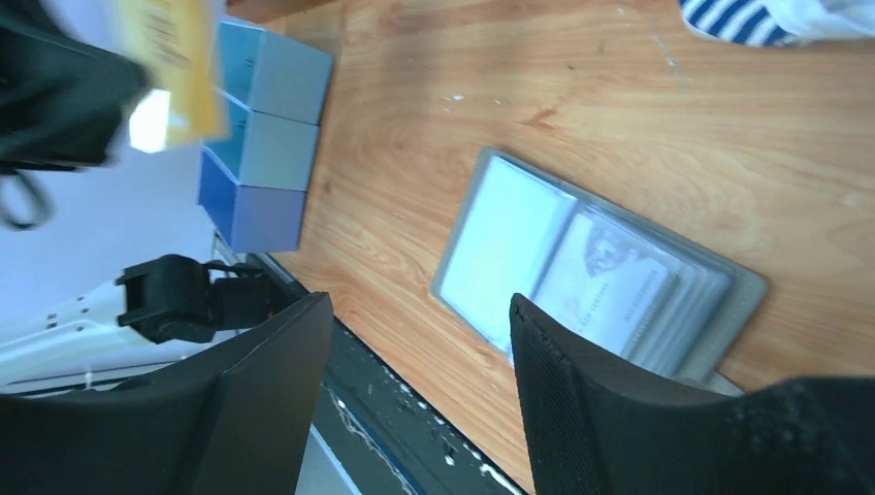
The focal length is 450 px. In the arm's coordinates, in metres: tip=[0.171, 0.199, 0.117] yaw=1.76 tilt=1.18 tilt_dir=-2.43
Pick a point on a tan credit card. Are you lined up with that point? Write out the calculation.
Tan credit card: at (165, 26)
Where the gripper would land if it went straight down: (574, 294)
Offset right in the image ≈ -0.113 m
Offset up in the image ≈ 0.124 m
Image right, in the arm's axes = (cos(yaw), sin(yaw)) = (cos(1.76), sin(1.76)) = (-0.188, 0.982)
Image up, in the arm's axes = (-sin(yaw), cos(yaw)) = (-0.982, -0.188)
Move = offset right × image right + offset up × image up = -0.113 × (-0.188, 0.982) + 0.124 × (-0.982, -0.188) = (-0.101, -0.134) m
Goal = tip + move = (0.171, 0.199) + (-0.101, -0.134) = (0.070, 0.065) m
Length of the move = √((-0.101)² + (-0.134)²) = 0.168 m
Lined up (within 0.02 m)? 0.168 ≥ 0.02, so no
